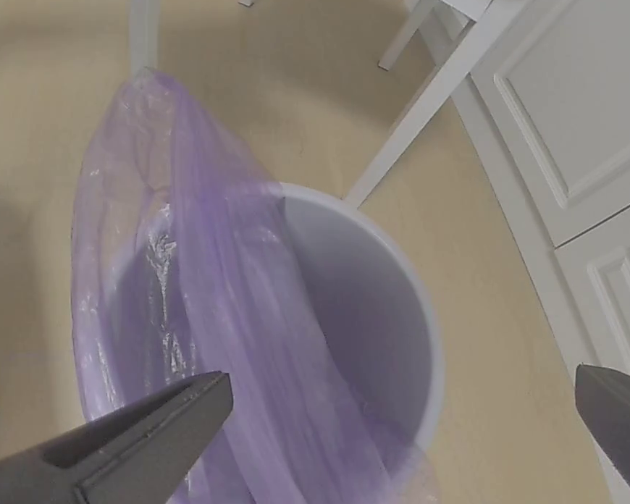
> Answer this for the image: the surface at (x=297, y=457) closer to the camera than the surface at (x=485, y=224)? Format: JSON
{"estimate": true}
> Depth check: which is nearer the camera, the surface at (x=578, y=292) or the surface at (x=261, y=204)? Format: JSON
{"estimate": "surface at (x=261, y=204)"}
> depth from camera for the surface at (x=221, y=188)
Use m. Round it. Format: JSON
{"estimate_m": 0.25}
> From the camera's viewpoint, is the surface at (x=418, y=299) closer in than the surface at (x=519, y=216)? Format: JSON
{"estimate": true}
